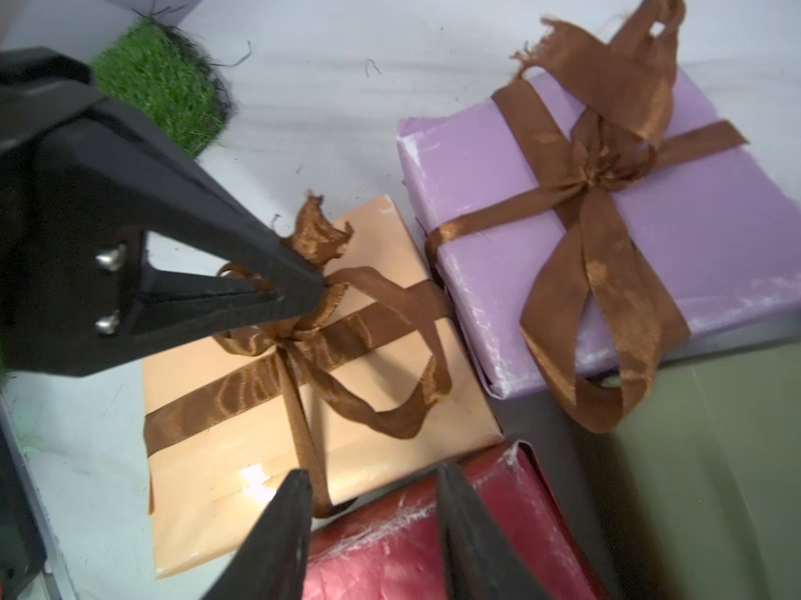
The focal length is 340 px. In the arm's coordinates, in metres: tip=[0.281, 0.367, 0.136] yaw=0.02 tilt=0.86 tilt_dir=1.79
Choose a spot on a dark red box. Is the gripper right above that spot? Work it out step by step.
Dark red box: at (374, 553)
Going straight down, the gripper lands at: (399, 469)
Gap right in the picture ~ -0.010 m
Gap up in the picture ~ -0.026 m
Picture right, in the arm's axes = (cos(yaw), sin(yaw)) = (cos(0.02), sin(0.02)) = (1.000, 0.020)
Picture up, in the arm's axes = (-sin(yaw), cos(yaw)) = (-0.020, 1.000)
Move = gap right * picture right + gap up * picture up = -0.010 * (1.000, 0.020) + (-0.026) * (-0.020, 1.000) = (-0.009, -0.026) m
Goal = tip + move = (0.281, 0.367) + (-0.009, -0.026) = (0.272, 0.341) m
Length of the move = sqrt((-0.009)**2 + (-0.026)**2) = 0.028 m
Lined up (within 0.02 m)? 0.028 >= 0.02, so no
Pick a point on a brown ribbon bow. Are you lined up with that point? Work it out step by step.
Brown ribbon bow: at (618, 76)
Going straight down, the gripper lands at: (399, 469)
Gap right in the picture ~ 0.102 m
Gap up in the picture ~ 0.146 m
Picture right, in the arm's axes = (cos(yaw), sin(yaw)) = (cos(0.02), sin(0.02)) = (1.000, 0.020)
Picture up, in the arm's axes = (-sin(yaw), cos(yaw)) = (-0.020, 1.000)
Move = gap right * picture right + gap up * picture up = 0.102 * (1.000, 0.020) + 0.146 * (-0.020, 1.000) = (0.099, 0.148) m
Goal = tip + move = (0.281, 0.367) + (0.099, 0.148) = (0.380, 0.515) m
Length of the move = sqrt(0.099**2 + 0.148**2) = 0.178 m
Lined up (within 0.02 m)? 0.178 >= 0.02, so no
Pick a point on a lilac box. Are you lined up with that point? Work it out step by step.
Lilac box: at (744, 261)
Going straight down, the gripper lands at: (399, 469)
Gap right in the picture ~ 0.133 m
Gap up in the picture ~ 0.069 m
Picture right, in the arm's axes = (cos(yaw), sin(yaw)) = (cos(0.02), sin(0.02)) = (1.000, 0.020)
Picture up, in the arm's axes = (-sin(yaw), cos(yaw)) = (-0.020, 1.000)
Move = gap right * picture right + gap up * picture up = 0.133 * (1.000, 0.020) + 0.069 * (-0.020, 1.000) = (0.132, 0.072) m
Goal = tip + move = (0.281, 0.367) + (0.132, 0.072) = (0.413, 0.439) m
Length of the move = sqrt(0.132**2 + 0.072**2) = 0.150 m
Lined up (within 0.02 m)? 0.150 >= 0.02, so no
